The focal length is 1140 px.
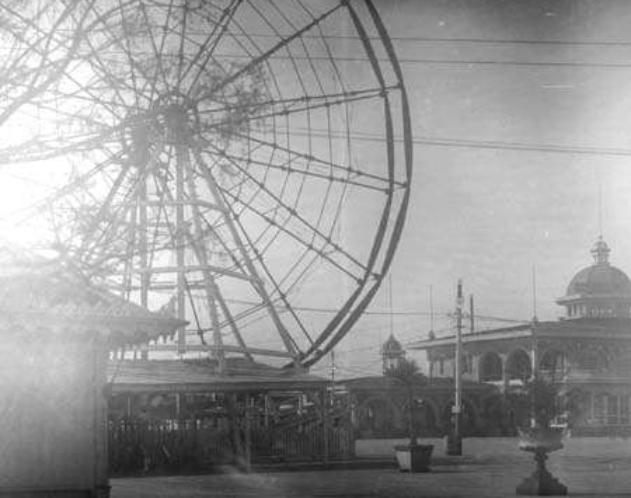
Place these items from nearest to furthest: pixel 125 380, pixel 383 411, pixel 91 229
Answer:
pixel 91 229
pixel 125 380
pixel 383 411

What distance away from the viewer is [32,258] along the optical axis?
919cm

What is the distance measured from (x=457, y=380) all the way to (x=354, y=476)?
17.6 metres

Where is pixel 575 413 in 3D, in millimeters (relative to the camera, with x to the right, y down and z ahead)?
(4306, 2715, 18759)

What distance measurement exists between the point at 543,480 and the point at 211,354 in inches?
541

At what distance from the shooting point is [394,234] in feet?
62.2

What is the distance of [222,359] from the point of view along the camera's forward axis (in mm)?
26497

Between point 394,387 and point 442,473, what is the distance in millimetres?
30537

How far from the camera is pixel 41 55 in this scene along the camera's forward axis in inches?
348

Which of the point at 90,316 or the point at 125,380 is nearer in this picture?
the point at 90,316

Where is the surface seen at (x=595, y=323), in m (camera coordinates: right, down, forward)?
(16.25, 4.31, 65.92)

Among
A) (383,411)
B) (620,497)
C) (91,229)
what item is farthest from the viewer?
(383,411)

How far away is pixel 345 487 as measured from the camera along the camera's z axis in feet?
63.9

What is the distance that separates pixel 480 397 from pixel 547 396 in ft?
142

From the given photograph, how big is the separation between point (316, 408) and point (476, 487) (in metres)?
12.1

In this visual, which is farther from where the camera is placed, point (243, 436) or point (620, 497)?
point (243, 436)

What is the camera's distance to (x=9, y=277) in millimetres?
9158

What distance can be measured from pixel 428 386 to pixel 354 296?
38359 millimetres

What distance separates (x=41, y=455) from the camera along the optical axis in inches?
408

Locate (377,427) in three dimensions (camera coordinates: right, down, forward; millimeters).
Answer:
(3051, 8711, 55631)

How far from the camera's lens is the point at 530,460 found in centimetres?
2987

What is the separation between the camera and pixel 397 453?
24105mm
